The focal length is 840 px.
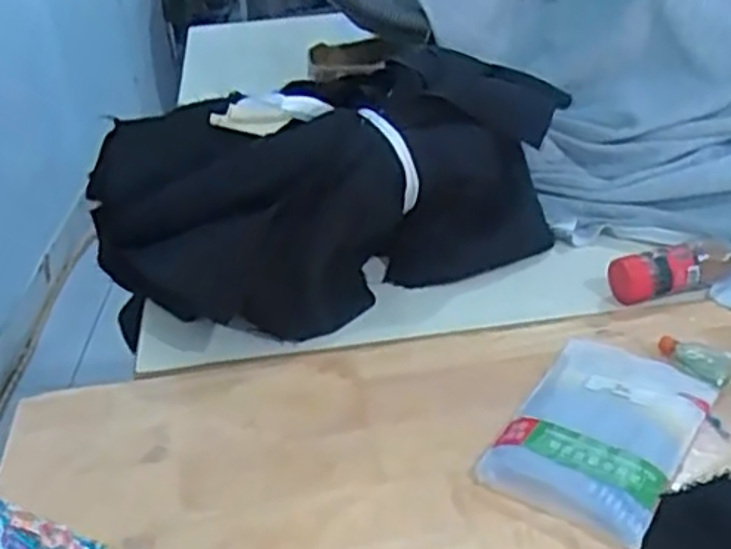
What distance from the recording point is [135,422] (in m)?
0.636

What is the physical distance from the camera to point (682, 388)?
60.9cm

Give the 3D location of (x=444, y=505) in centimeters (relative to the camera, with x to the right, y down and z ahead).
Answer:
(5.1, 14.8, 53.9)

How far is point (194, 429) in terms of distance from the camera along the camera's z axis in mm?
621

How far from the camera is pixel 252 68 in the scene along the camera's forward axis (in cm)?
154.0

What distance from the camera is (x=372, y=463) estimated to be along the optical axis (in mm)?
578

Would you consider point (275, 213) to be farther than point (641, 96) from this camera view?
No

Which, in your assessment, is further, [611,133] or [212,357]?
[611,133]

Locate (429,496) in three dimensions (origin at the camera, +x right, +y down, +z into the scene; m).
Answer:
(0.042, 0.144, 0.546)

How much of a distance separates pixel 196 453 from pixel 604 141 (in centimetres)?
52.4

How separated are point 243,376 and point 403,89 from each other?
29.9 centimetres

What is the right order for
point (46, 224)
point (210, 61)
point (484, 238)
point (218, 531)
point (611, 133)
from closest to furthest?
1. point (218, 531)
2. point (484, 238)
3. point (611, 133)
4. point (210, 61)
5. point (46, 224)

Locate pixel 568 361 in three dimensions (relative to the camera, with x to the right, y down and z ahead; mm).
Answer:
(157, 67, 644)

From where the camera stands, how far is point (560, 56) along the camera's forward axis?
93.9 cm

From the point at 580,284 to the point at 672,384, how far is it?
0.169 meters

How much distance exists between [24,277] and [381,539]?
6.187 feet

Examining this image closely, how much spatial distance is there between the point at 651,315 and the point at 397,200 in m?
0.242

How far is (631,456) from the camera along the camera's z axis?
1.794 ft

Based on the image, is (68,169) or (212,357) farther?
(68,169)

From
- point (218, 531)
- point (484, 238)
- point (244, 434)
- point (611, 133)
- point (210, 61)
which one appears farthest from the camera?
point (210, 61)

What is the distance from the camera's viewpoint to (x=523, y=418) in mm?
586

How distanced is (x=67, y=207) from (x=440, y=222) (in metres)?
1.680

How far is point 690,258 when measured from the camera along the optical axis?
0.718 metres
